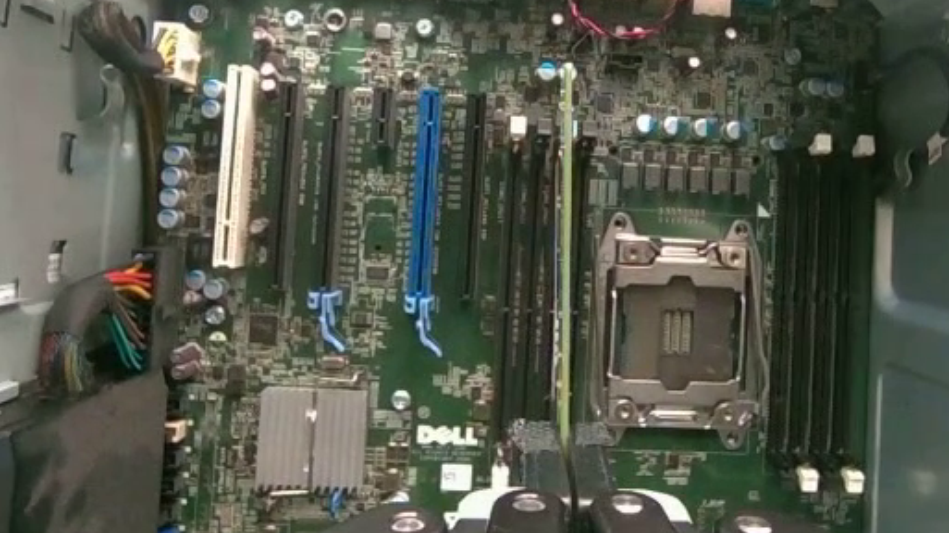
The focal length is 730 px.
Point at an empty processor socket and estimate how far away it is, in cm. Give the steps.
Position in the image: (672, 334)
Opposite edges: (672, 426), (687, 239)
Size in pixels = √((687 - 672)² + (426 - 239)²) = 188 px
True size ≈ 8.3 cm
Depth = focal length · true size / size in pixels = 730 · 8.3 / 188 = 32.2 cm
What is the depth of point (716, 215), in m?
0.333
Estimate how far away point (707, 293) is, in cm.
32.7
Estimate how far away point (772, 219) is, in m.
0.335
